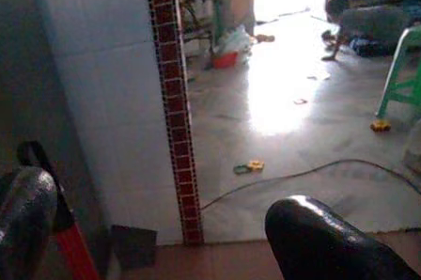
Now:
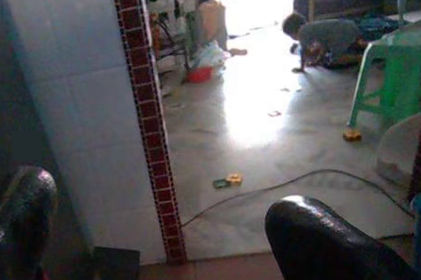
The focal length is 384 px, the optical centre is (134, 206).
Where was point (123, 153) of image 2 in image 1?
[146, 132]
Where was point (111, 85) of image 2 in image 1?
[137, 61]
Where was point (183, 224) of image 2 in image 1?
[202, 207]
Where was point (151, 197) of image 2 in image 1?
[172, 178]
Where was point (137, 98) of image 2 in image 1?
[163, 75]
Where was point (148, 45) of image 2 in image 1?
[177, 22]
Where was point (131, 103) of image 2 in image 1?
[156, 81]
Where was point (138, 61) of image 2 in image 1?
[166, 37]
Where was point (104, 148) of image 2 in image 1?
[127, 126]
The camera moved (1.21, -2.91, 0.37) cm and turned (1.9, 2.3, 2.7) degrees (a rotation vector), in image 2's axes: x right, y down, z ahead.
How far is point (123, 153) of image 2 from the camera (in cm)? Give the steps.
Same point in image 1: (146, 132)
Lens distortion: small
Without the rotation = (146, 132) rotated by (-1.9, -2.3, -2.7) degrees = (127, 145)
Disparity in y = 145 - 153 = -8 px, too small to triangulate
Depth by eye ≈ 122.5 cm
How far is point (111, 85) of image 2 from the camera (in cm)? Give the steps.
Same point in image 1: (137, 61)
Lens distortion: small
Without the rotation = (137, 61) rotated by (-1.9, -2.3, -2.7) degrees = (115, 76)
Disparity in y = 76 - 85 = -9 px, too small to triangulate
Depth by eye ≈ 112.2 cm
